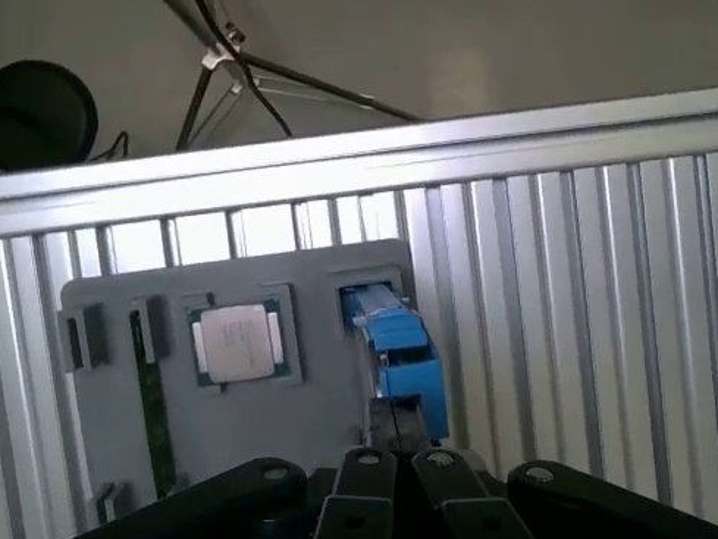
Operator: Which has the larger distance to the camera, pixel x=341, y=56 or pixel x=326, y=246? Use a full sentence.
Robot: Out of pixel x=341, y=56 and pixel x=326, y=246, the one further from the camera is pixel x=341, y=56.
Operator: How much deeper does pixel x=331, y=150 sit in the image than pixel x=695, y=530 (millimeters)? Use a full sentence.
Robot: In this image, pixel x=331, y=150 is behind pixel x=695, y=530 by roughly 249 mm.
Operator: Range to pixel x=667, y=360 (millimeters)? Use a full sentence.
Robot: From the viewpoint of this photo, pixel x=667, y=360 is 352 mm away.
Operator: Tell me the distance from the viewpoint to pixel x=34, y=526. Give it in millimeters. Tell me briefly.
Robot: The camera depth at pixel x=34, y=526 is 356 mm.
